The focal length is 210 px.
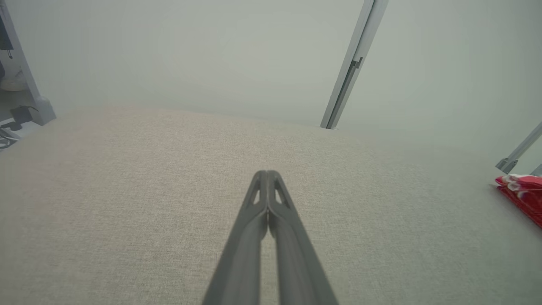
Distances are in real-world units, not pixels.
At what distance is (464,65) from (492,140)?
0.486m

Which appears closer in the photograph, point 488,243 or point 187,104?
point 488,243

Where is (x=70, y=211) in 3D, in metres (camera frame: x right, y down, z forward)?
(-0.216, 0.055, 0.212)

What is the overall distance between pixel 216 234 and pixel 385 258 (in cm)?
19.5

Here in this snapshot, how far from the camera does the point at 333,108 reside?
2.665 ft

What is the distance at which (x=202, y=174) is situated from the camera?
11.33 inches

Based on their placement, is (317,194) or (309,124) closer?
(317,194)

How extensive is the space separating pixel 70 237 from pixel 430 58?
3.343 ft

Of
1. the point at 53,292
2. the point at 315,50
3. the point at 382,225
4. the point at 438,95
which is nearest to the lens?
the point at 53,292

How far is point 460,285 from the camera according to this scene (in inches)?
8.92

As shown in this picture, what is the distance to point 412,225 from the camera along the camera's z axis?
28.1 centimetres

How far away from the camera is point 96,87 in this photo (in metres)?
0.671

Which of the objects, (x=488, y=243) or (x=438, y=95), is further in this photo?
(x=438, y=95)

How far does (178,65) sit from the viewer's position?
0.659 metres

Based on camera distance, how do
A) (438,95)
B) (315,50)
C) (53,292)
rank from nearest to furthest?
(53,292) < (315,50) < (438,95)

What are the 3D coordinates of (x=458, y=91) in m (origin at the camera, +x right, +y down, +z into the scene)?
(0.743, -0.275, 0.796)

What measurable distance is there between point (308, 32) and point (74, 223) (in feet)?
2.327

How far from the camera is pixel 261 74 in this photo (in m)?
0.700

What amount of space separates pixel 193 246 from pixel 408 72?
2.910 ft

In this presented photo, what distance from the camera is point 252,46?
0.647 meters

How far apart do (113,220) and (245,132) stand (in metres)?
0.257

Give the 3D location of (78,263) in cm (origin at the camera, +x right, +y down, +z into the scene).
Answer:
(-17.3, 9.2, 17.6)

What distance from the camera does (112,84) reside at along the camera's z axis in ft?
2.208
